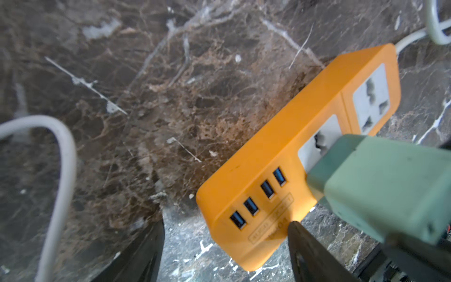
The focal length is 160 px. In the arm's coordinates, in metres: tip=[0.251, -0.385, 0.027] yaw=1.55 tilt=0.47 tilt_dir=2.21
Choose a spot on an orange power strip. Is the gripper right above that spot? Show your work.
Orange power strip: at (256, 195)
Where the gripper would land: (223, 230)
Gap right in the image ≈ 0.012 m
Gap up in the image ≈ 0.025 m
Image right, in the arm's axes = (cos(yaw), sin(yaw)) = (cos(1.55), sin(1.55)) = (0.021, 1.000)
Image up, in the arm's axes = (-sin(yaw), cos(yaw)) = (-1.000, 0.021)
Move = gap right × image right + gap up × image up = 0.012 × (0.021, 1.000) + 0.025 × (-1.000, 0.021) = (-0.025, 0.013) m
Goal = tip + move = (0.251, -0.385) + (-0.025, 0.013) = (0.226, -0.372) m
Distance to move = √((-0.025)² + 0.013²) = 0.028 m
Lined up (within 0.02 m)? 0.028 ≥ 0.02, so no
